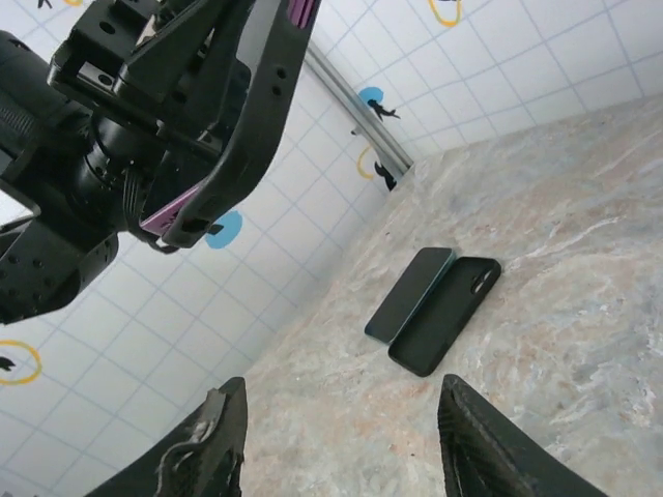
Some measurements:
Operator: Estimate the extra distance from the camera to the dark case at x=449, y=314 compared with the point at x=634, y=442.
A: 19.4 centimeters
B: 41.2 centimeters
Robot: A
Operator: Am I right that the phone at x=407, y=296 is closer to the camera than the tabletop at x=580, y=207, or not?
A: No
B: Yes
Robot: A
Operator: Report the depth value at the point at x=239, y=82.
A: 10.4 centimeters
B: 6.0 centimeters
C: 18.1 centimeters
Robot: C
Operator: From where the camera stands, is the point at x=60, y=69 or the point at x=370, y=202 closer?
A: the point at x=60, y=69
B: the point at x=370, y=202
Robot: A
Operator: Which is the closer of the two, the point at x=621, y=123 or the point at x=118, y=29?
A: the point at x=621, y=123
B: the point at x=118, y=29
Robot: B
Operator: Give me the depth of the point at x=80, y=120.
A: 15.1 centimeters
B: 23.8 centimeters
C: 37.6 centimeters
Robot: B
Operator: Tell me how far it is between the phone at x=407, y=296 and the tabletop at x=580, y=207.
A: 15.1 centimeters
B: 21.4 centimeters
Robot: B
